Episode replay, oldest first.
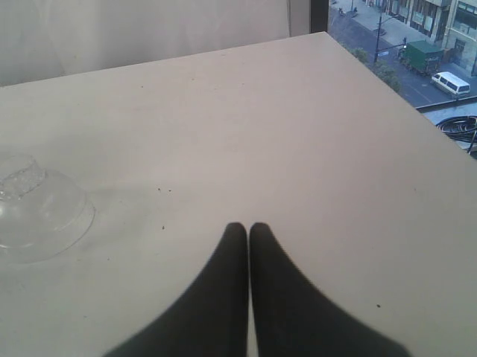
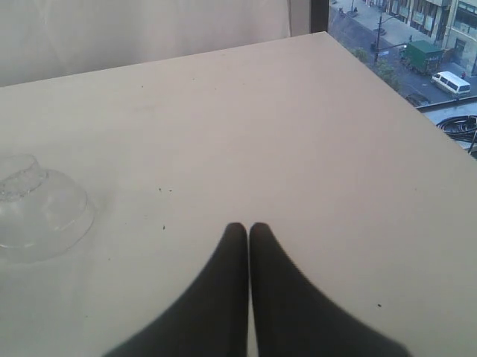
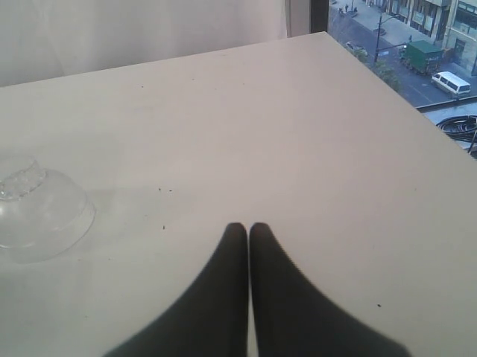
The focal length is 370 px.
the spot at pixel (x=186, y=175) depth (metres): 0.412
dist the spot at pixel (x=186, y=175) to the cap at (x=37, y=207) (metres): 0.147
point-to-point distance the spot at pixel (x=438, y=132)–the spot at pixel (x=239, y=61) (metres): 0.344
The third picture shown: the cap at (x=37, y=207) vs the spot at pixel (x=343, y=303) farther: cap at (x=37, y=207)
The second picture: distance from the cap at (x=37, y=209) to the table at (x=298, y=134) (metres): 0.292
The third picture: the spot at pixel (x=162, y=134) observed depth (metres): 0.482
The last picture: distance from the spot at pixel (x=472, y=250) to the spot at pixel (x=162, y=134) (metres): 0.358
